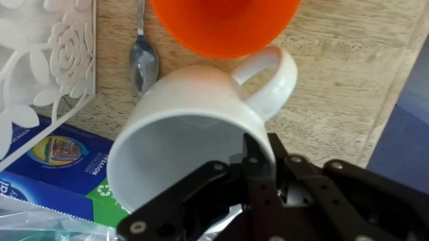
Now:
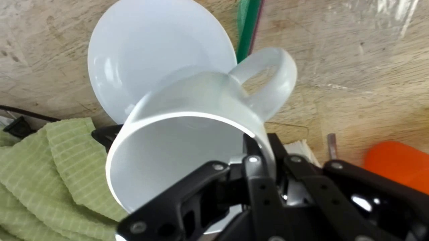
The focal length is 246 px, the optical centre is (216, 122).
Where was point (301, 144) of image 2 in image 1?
out of view
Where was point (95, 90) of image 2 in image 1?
out of view
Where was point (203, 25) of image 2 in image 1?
out of view
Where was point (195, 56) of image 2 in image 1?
out of view
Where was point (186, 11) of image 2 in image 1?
out of view
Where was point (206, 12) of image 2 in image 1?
out of view
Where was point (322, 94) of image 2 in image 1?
out of view
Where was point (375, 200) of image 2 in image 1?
on the gripper
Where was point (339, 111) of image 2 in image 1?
out of view
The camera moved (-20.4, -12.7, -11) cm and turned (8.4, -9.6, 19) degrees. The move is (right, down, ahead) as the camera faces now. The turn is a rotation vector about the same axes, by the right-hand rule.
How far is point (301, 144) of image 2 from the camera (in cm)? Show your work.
In image 1: out of view, so can't triangulate
Depth by eye ≈ 29.3 cm
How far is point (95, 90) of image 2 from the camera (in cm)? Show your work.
In image 1: out of view, so can't triangulate
Depth by eye ≈ 29.2 cm
